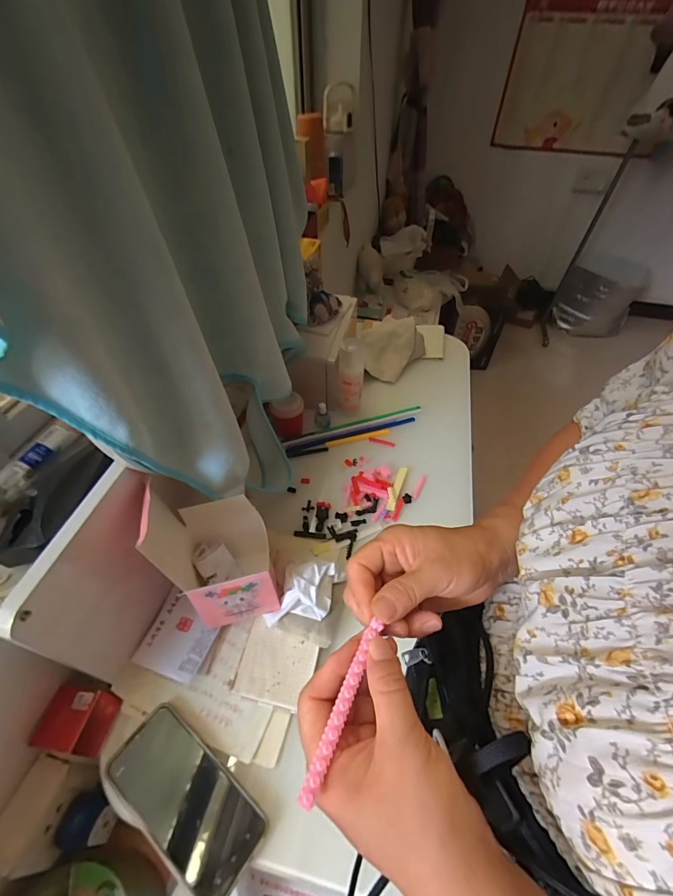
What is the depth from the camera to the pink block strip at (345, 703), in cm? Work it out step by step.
Edges: (377, 619), (302, 808)
Physical size across the view ≈ 11.2 cm
Size in the image = √((377 − 302)² + (808 − 619)²) = 203 px
Focal length ≈ 380 px
Depth = focal length × physical size ÷ size in the image = 380 × 11.2 ÷ 203 = 21.0 cm
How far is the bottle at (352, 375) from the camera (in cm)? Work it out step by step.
Edges: (350, 337), (350, 413)
Physical size across the view ≈ 13.9 cm
Size in the image = 413 − 337 = 76 px
Depth = focal length × physical size ÷ size in the image = 380 × 13.9 ÷ 76 = 69.5 cm
